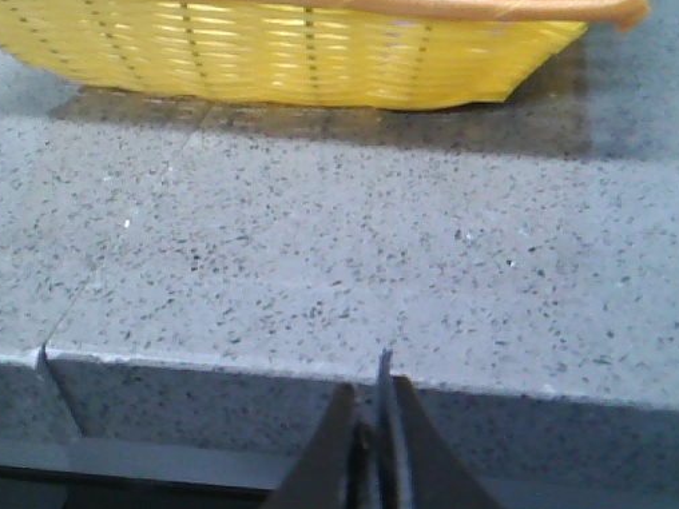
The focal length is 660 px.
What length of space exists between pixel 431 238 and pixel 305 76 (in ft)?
0.287

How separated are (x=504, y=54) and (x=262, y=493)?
6.65 inches

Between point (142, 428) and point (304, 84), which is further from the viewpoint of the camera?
point (304, 84)

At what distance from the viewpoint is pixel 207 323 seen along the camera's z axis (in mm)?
191

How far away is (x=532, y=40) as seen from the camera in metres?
0.220

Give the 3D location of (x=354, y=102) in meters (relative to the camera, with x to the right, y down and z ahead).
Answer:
(0.006, -0.063, 0.274)

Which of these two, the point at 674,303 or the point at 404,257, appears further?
the point at 404,257

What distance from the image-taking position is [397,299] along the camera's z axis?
0.634 ft

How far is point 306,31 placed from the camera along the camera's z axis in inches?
9.14

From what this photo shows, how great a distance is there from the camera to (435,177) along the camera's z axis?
241mm

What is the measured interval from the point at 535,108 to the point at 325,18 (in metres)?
0.104

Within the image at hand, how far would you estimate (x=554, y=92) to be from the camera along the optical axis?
288 mm

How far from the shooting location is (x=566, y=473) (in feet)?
0.600

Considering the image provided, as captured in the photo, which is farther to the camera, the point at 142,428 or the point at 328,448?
the point at 142,428

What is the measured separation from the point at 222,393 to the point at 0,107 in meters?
0.201

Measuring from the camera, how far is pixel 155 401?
0.630ft

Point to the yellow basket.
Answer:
[272, 42]

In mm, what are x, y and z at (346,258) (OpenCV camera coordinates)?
(2, 1, 209)
